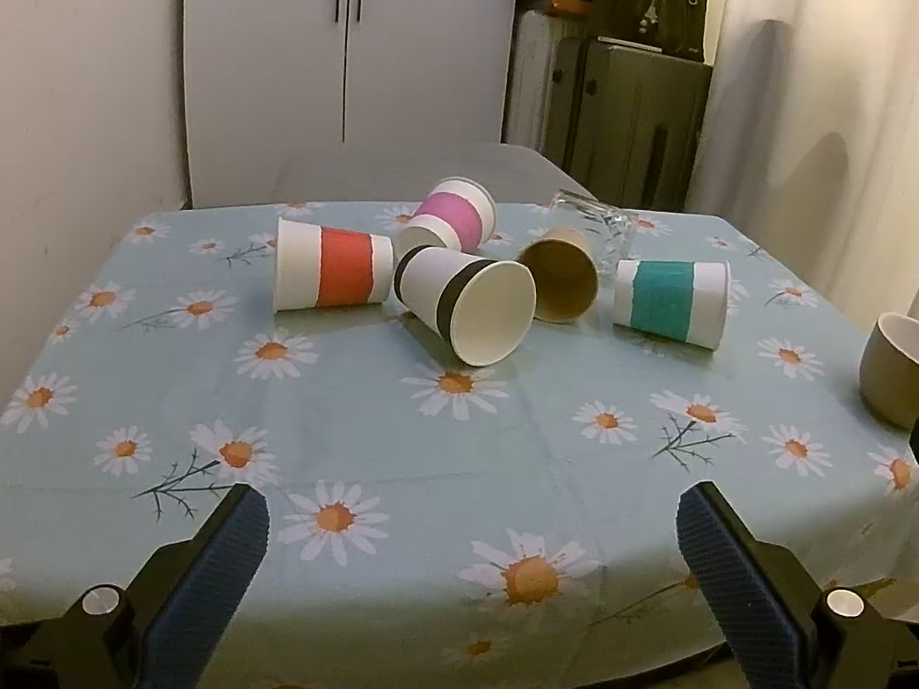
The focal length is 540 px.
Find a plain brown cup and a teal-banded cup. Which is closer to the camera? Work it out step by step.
Plain brown cup: pixel (910, 366), depth ≈ 32.0 cm
Teal-banded cup: pixel (671, 299), depth ≈ 39.8 cm
Depths: 32.0 < 39.8
Closer to the camera: plain brown cup
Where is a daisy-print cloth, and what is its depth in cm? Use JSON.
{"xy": [471, 541], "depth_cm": 25.4}
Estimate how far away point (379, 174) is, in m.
0.843
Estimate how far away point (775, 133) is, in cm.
97.7
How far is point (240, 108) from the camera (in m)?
1.407
